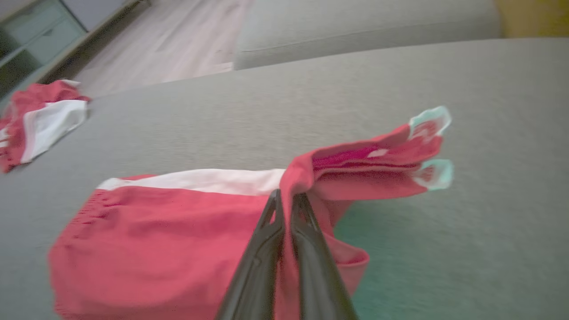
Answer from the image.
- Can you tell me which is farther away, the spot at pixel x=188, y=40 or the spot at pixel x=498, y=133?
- Ranking the spot at pixel x=188, y=40 and the spot at pixel x=498, y=133 by depth, the farther comes out as the spot at pixel x=188, y=40.
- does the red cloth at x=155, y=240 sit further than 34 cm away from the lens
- No
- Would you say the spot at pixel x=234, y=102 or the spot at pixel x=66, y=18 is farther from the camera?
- Of the spot at pixel x=234, y=102 and the spot at pixel x=66, y=18, the one farther from the camera is the spot at pixel x=66, y=18.
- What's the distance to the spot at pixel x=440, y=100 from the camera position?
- Looking through the camera, the spot at pixel x=440, y=100 is about 21.8 cm away.
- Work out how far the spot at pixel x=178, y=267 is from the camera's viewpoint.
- In this image, the depth of the spot at pixel x=178, y=267 is roughly 14.9 cm.
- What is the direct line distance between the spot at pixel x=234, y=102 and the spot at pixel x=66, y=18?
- The spot at pixel x=66, y=18 lies at a distance from the spot at pixel x=234, y=102 of about 236.8 cm.
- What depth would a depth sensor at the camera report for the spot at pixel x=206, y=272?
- The depth of the spot at pixel x=206, y=272 is 14.1 cm.
